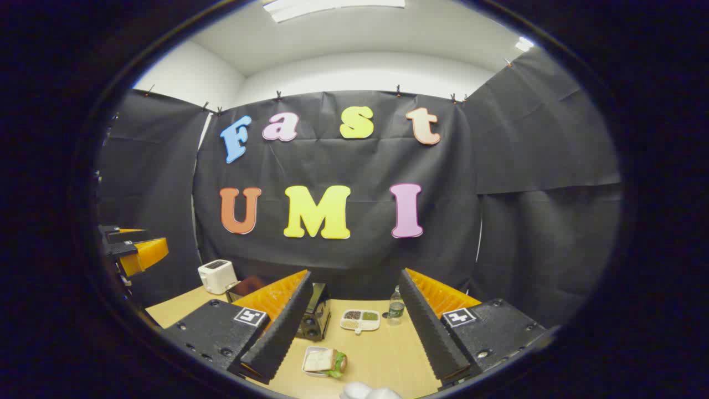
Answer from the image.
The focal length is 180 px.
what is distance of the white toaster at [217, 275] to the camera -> About 0.580 m.
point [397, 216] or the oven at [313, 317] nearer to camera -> The oven at [313, 317].
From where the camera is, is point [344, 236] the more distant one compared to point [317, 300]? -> Yes.
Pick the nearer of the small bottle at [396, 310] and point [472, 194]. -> The small bottle at [396, 310].
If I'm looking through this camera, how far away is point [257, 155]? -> About 0.843 m.
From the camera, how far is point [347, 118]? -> About 0.852 m.
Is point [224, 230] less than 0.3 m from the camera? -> No.
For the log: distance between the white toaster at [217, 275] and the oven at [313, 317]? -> About 0.554 m.
